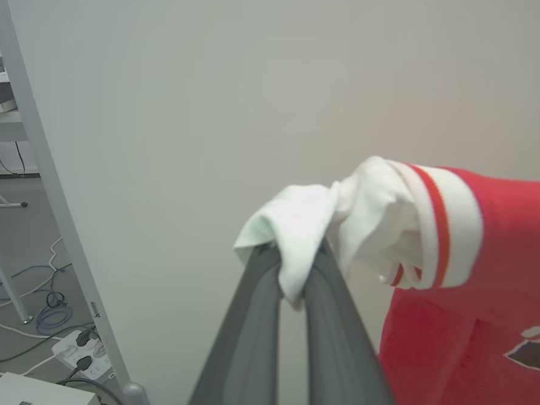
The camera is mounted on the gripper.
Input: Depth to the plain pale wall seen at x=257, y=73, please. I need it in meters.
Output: 0.316
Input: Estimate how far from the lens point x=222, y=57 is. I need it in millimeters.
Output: 309
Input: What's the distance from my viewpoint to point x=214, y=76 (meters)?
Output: 0.319
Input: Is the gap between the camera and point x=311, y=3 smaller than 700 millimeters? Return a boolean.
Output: true
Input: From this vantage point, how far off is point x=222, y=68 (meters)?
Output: 0.314
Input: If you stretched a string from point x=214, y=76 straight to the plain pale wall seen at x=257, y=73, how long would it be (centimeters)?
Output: 4.7
